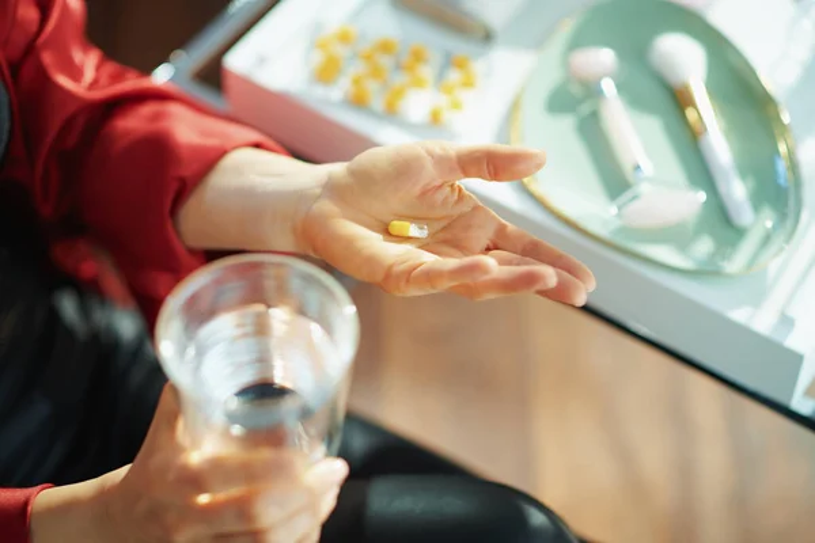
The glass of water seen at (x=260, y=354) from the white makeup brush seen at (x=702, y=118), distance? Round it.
31 centimeters

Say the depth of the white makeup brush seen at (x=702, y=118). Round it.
80 centimeters

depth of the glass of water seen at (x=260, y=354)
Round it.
65 centimeters

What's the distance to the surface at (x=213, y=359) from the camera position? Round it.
63 centimeters

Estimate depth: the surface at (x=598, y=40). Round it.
84 centimeters

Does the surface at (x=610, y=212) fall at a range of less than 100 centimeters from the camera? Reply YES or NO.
YES

